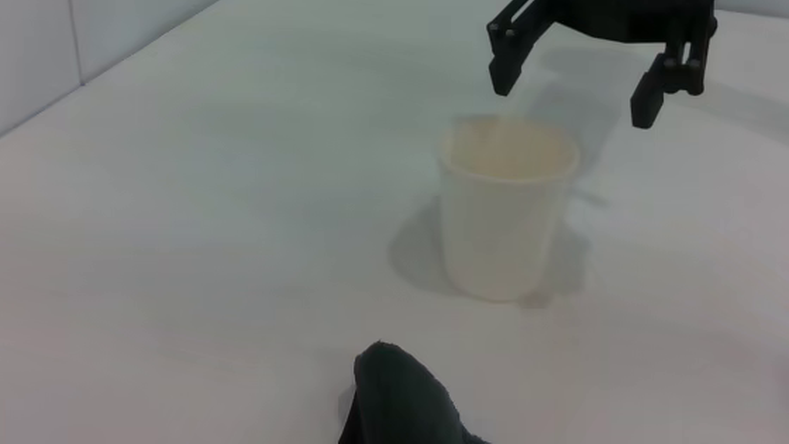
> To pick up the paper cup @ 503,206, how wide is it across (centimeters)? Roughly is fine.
6 cm
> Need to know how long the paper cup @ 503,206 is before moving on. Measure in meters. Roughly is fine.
0.10 m
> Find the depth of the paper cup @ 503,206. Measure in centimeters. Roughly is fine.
42 cm
